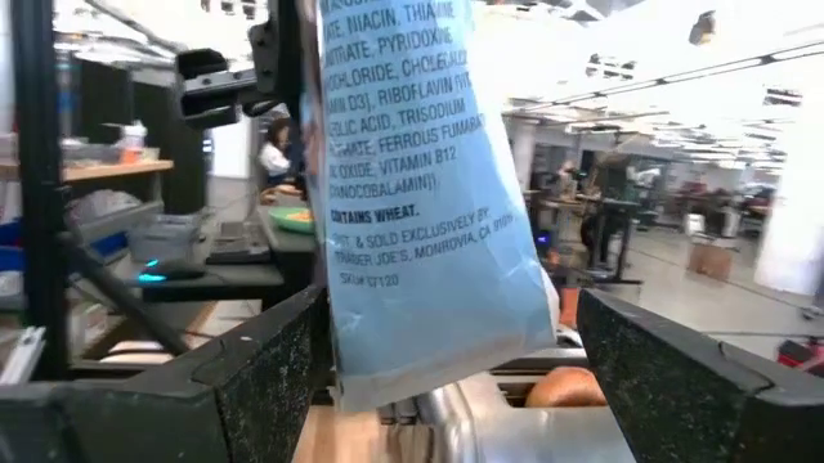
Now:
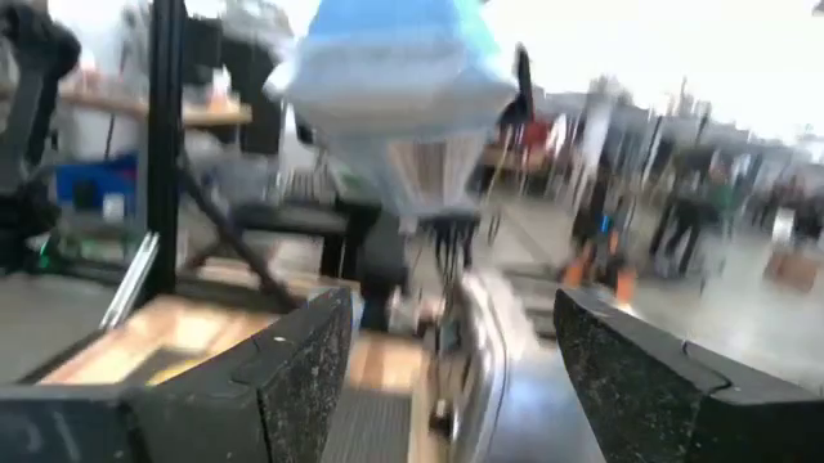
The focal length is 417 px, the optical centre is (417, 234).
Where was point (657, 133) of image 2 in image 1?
[579, 147]
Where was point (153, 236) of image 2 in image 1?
[37, 330]
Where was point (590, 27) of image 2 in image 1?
[503, 56]
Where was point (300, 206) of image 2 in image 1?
[227, 263]
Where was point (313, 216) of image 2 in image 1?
[243, 272]
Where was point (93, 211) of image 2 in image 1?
out of view
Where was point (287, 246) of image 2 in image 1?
[217, 309]
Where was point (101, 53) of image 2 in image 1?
out of view
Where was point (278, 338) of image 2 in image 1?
on the gripper
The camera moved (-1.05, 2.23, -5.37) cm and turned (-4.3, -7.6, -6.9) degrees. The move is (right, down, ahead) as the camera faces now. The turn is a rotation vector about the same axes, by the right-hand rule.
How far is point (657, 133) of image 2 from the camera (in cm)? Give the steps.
Match in image 1: (579, 147)
Lens distortion: small
Without the rotation = (579, 147) rotated by (4.3, 7.6, 6.9) degrees = (662, 132)
Disparity in x = 662 - 657 = 5 px, too small to triangulate
Depth by eye: about 397.6 cm
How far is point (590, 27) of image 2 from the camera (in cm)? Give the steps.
Match in image 1: (503, 56)
Lens distortion: small
Without the rotation = (503, 56) rotated by (4.3, 7.6, 6.9) degrees = (592, 25)
Disparity in x = 592 - 590 = 2 px, too small to triangulate
Depth by eye: about 375.1 cm
